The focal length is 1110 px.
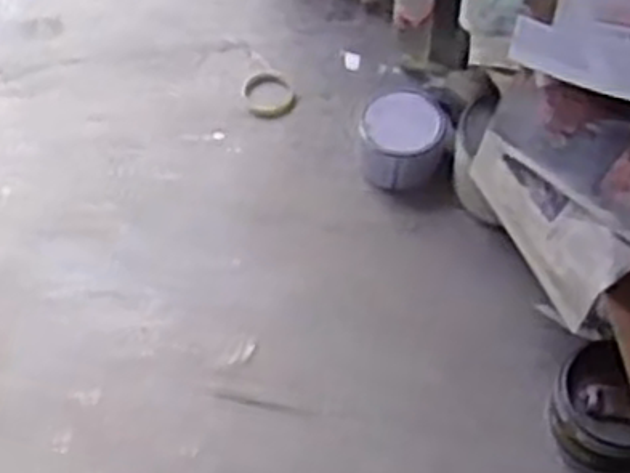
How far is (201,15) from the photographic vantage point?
201.0 centimetres

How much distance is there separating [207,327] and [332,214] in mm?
278

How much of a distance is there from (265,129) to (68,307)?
1.482ft

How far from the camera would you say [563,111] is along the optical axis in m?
1.389

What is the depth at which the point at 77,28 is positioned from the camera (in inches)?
78.40

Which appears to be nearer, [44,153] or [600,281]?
[600,281]

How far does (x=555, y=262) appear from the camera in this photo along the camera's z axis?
4.550 feet

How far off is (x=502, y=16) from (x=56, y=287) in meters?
0.757

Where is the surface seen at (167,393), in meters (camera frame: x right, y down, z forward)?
(-0.203, 0.216, 1.531)

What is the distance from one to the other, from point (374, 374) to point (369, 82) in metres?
0.573

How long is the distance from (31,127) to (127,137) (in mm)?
166

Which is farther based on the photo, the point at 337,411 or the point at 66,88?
the point at 66,88

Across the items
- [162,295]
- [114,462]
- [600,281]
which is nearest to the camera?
[600,281]

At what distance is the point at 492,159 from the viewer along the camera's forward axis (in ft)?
4.754

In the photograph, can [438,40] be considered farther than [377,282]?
Yes

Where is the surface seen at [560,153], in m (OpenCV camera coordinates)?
(0.303, -0.103, 1.375)

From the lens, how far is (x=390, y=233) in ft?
5.608

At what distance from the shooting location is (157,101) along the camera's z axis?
73.07 inches

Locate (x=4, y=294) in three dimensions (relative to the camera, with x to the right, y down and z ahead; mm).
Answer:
(-462, 86, 1638)

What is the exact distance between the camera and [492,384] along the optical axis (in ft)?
5.131

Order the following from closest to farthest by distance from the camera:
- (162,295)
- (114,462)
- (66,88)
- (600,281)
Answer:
(600,281)
(114,462)
(162,295)
(66,88)

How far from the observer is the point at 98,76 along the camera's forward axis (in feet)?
6.266

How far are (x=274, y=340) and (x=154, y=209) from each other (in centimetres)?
29.7
